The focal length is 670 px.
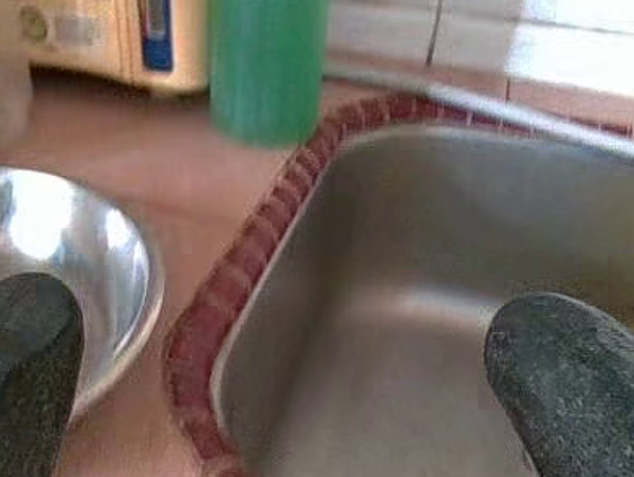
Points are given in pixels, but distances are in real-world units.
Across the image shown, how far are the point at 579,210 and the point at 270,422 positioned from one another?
0.791ft

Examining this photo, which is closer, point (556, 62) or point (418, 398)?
point (418, 398)

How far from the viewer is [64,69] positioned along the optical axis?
399 millimetres

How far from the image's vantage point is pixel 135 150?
338mm

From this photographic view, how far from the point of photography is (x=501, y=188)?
0.44 m

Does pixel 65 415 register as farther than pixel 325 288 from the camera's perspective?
No

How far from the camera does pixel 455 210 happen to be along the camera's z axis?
0.45m

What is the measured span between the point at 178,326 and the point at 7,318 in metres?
0.15

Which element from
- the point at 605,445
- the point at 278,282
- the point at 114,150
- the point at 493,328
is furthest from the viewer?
the point at 114,150

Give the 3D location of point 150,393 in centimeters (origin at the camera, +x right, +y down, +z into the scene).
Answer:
(-5.2, 4.8, 19.8)

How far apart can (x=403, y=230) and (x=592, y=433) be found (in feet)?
1.21

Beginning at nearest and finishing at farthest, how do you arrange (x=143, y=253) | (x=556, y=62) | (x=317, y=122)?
(x=143, y=253) → (x=317, y=122) → (x=556, y=62)

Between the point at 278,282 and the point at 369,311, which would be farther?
the point at 369,311

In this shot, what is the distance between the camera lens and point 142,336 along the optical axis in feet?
0.58

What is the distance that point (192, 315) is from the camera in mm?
234

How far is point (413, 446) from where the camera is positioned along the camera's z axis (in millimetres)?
391

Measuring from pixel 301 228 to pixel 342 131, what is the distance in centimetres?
9.5

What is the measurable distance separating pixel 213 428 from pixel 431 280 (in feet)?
0.98

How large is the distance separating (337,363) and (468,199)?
5.44 inches

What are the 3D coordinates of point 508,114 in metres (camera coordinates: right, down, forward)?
(0.116, -0.075, 0.420)

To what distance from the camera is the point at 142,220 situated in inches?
11.16

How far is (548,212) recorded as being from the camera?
43.6cm

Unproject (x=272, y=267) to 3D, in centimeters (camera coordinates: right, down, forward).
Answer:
(-2.0, 1.3, 28.3)
